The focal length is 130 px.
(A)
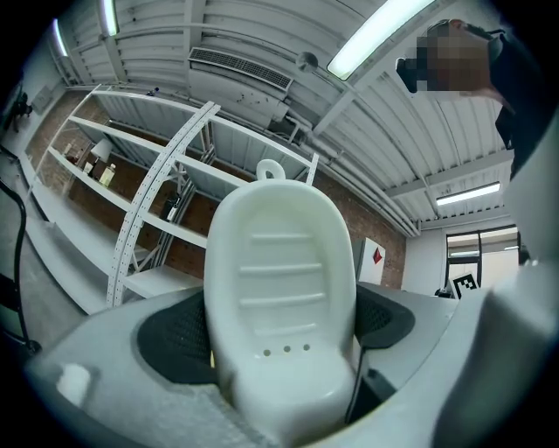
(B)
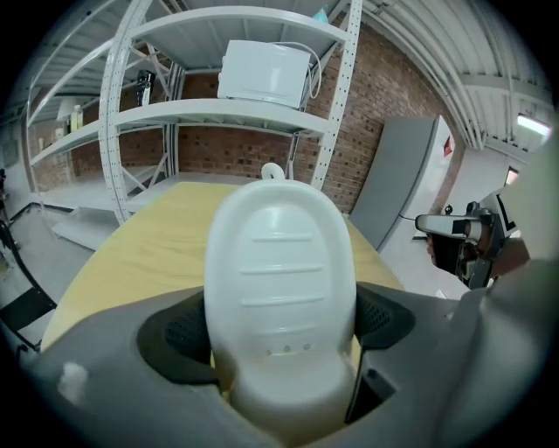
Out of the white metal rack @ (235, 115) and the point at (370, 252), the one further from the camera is the white metal rack @ (235, 115).
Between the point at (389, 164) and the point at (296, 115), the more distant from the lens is the point at (389, 164).
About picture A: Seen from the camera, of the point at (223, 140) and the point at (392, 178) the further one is the point at (392, 178).
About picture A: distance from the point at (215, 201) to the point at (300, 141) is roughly 1.28 meters
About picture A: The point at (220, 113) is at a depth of 1.32 meters.
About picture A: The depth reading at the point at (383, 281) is 2.19 meters.
